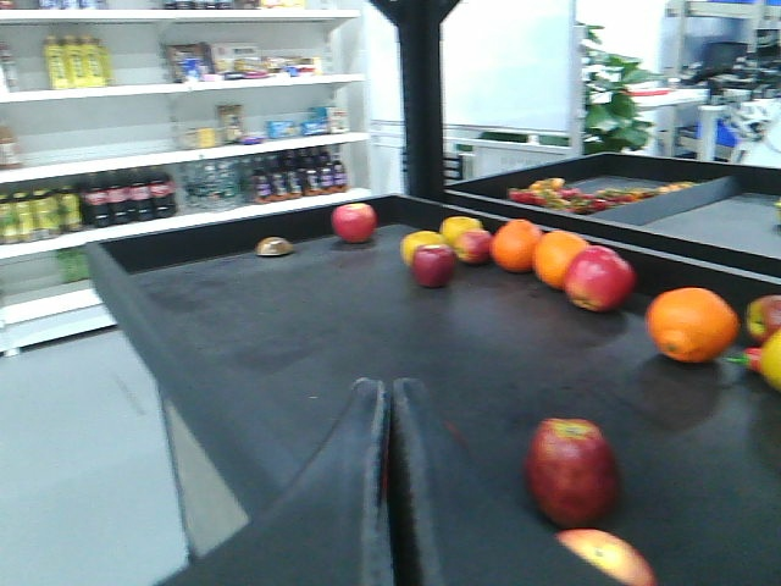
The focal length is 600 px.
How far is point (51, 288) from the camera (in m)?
2.806
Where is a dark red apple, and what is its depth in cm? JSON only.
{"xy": [570, 470], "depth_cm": 46.8}
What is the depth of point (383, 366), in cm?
76.9
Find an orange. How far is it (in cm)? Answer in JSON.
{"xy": [692, 324], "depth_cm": 71.5}
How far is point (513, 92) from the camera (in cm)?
203.1
